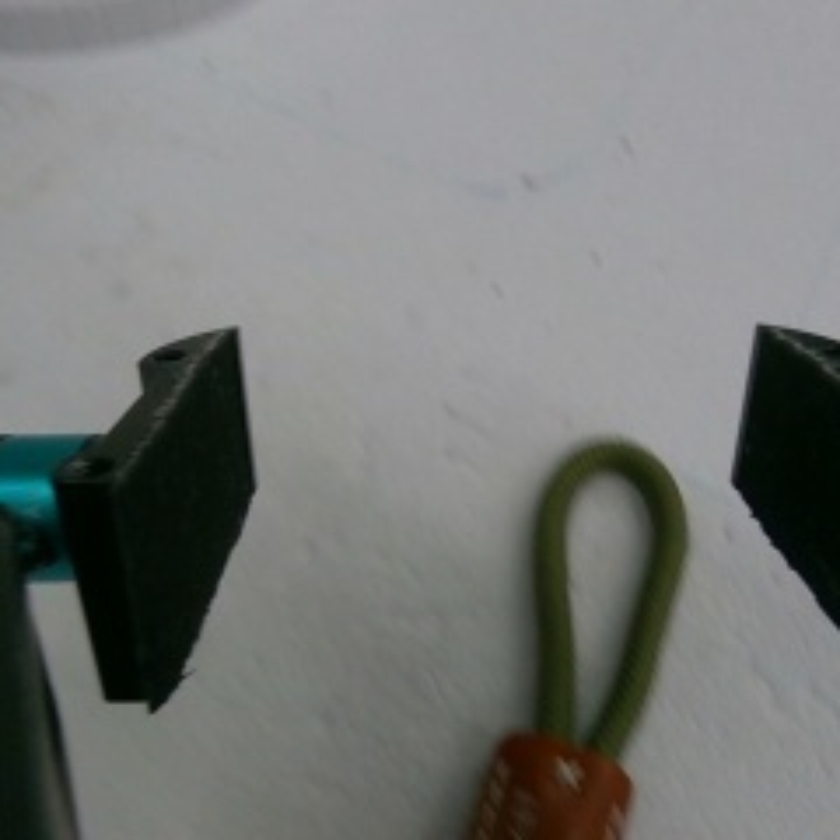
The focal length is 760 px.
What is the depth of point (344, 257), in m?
0.192
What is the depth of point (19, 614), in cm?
6.1
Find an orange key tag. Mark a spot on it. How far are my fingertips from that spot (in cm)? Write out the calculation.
Where the fingertips would meet: at (493, 463), depth ~ 11.2 cm
Orange key tag: at (554, 796), depth ~ 12.0 cm
Ahead = object depth - fingertip depth = 12.0 - 11.2 = 0.8 cm
Right of the fingertips ~ 1.0 cm
Down from the fingertips ~ 5.3 cm
Distance = sqrt(ahead**2 + right**2 + down**2) = sqrt(0.8**2 + 1.0**2 + 5.3**2) = 5.5 cm
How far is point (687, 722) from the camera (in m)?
0.140
